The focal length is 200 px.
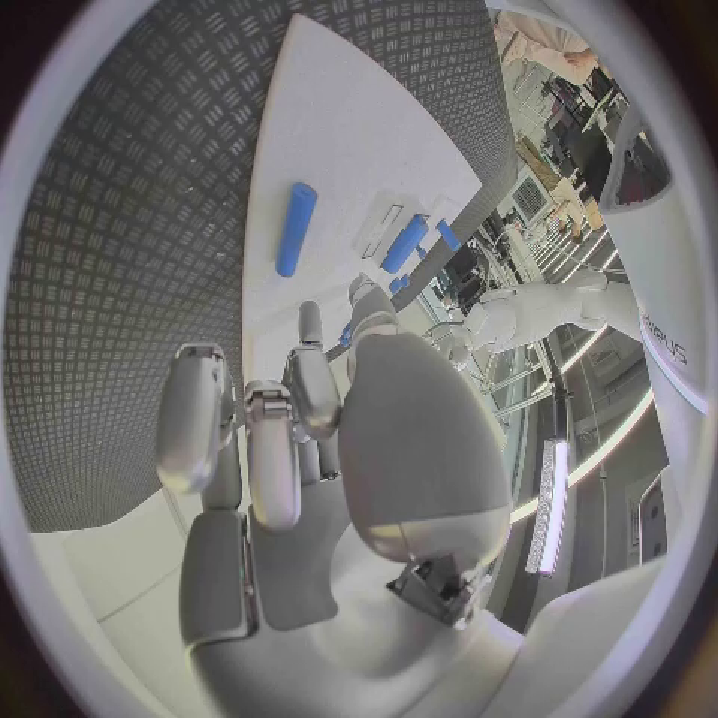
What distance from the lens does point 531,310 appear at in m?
0.33

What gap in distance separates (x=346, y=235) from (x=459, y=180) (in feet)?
0.62

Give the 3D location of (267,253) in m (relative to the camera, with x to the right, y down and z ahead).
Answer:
(-0.057, -0.056, 0.121)

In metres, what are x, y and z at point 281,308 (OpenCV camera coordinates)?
(-0.070, -0.040, 0.191)

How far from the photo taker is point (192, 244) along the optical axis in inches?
3.12

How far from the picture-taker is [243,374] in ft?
0.78

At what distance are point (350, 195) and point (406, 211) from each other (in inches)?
2.63

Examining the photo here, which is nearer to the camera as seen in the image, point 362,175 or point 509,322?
point 362,175

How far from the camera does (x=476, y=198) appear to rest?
313 millimetres

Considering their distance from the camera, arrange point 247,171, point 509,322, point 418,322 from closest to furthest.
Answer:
point 247,171, point 509,322, point 418,322

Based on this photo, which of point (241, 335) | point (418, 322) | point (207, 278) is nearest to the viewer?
point (207, 278)

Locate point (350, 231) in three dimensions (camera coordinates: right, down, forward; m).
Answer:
(-0.002, -0.090, 0.165)

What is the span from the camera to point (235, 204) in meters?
0.08

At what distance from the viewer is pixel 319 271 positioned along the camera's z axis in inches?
7.27

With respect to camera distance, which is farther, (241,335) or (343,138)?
(241,335)

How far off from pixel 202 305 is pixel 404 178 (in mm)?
181

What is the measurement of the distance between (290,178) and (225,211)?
0.123ft

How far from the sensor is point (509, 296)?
14.02 inches

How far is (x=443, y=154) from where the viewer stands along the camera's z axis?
0.15 m

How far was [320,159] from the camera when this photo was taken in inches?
3.57

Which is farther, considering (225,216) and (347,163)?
(347,163)

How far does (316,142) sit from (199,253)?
79 mm

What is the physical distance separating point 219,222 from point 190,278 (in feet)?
0.11
